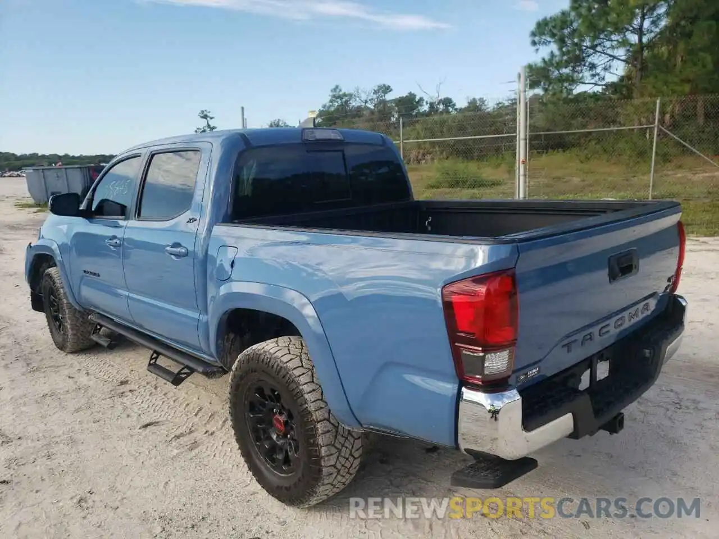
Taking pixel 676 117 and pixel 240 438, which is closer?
pixel 240 438

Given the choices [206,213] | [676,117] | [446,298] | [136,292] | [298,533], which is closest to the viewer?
[446,298]

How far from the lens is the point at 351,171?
412cm

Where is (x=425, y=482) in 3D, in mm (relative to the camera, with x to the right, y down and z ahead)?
(355, 1143, 3184)

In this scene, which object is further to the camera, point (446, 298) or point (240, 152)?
point (240, 152)

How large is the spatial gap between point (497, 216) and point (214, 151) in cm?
192

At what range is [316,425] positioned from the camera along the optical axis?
2.73 meters

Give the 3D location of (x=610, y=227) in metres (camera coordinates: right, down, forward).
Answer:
(1.08, -0.18, 2.55)

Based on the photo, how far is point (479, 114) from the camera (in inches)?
616

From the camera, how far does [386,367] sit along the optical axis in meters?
2.40

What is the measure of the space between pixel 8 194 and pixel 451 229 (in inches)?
1373

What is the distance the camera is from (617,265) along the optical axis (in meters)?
2.65

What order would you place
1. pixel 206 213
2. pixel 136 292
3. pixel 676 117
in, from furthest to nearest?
pixel 676 117 > pixel 136 292 > pixel 206 213

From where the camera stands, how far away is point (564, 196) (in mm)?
14383

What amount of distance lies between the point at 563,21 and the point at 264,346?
20.0m

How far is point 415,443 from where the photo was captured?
143 inches

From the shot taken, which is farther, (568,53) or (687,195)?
(568,53)

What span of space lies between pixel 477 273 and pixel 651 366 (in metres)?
1.34

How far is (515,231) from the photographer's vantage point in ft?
13.0

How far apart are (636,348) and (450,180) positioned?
42.4 feet

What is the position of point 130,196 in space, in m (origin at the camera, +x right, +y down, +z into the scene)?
(-1.64, -0.53, 4.25)

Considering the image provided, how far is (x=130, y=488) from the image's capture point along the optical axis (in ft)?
10.6

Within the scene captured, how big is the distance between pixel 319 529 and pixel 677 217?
8.12 feet
